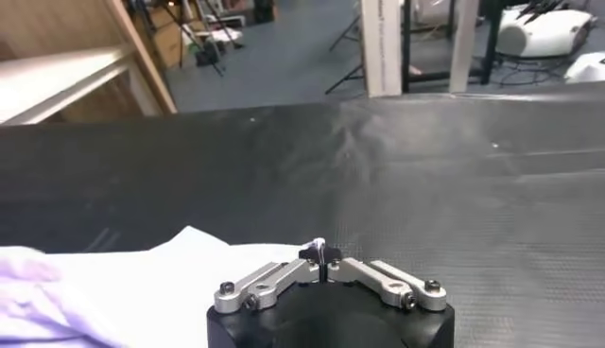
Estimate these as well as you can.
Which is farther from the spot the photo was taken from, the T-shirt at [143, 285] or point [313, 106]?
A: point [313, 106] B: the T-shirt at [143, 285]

A

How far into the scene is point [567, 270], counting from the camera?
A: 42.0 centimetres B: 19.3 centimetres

B

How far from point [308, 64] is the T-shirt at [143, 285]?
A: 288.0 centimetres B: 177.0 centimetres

A

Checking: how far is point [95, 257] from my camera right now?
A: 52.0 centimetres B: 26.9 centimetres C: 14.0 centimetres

B

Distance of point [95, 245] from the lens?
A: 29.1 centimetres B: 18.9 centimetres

A

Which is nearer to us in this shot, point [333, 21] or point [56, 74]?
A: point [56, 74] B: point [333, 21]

A

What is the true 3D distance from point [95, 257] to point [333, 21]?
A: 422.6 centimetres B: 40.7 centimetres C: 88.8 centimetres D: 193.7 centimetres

A

